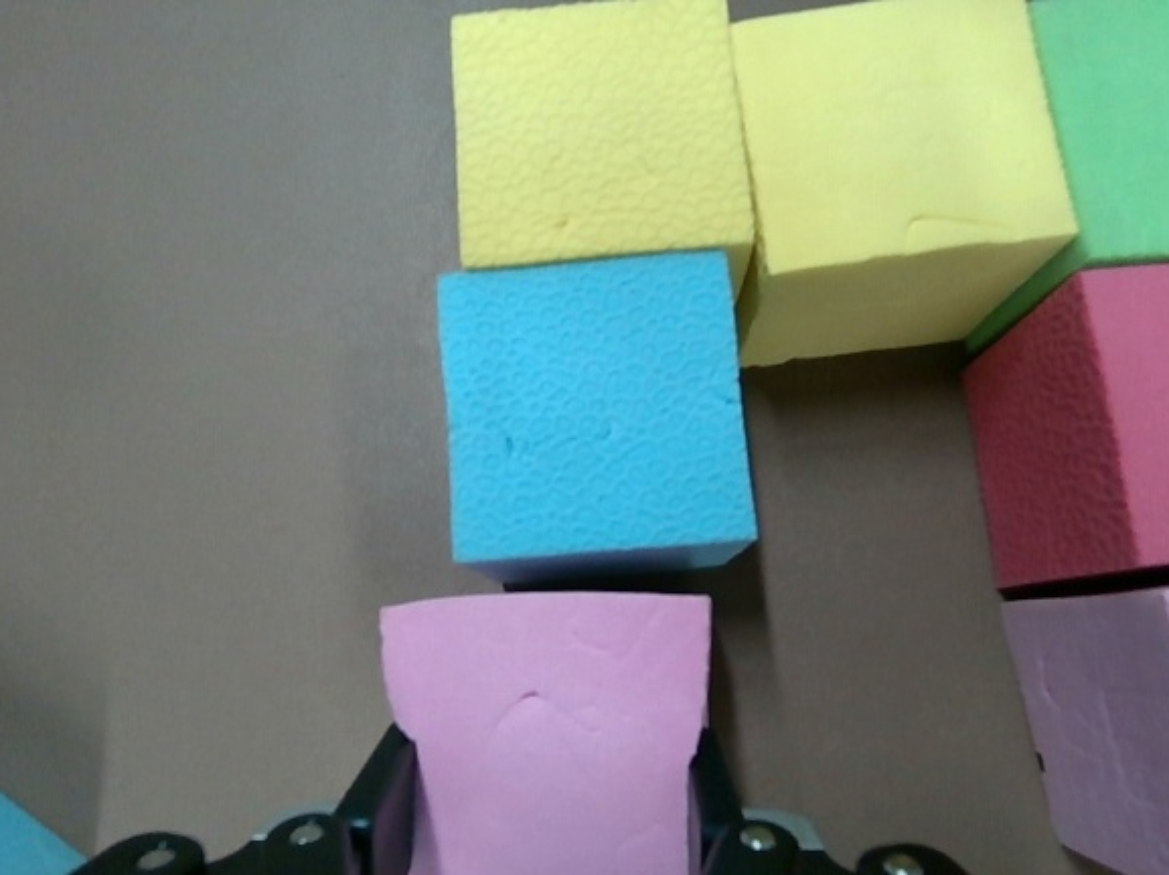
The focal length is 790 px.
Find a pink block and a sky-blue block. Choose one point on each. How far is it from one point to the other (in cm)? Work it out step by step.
Pink block: at (1107, 404), depth ~ 15.1 cm
Sky-blue block: at (588, 373), depth ~ 15.3 cm
Offset in the image plane ~ 10.0 cm
Depth offset = 15.3 - 15.1 = 0.2 cm
Total distance = sqrt(offset in the image plane**2 + depth offset**2) = sqrt(10.0**2 + 0.2**2) = 10.0 cm
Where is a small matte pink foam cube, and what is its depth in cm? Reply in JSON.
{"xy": [1129, 677], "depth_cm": 15.5}
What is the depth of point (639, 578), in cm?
20.5
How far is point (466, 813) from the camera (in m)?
0.144
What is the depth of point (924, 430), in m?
0.211
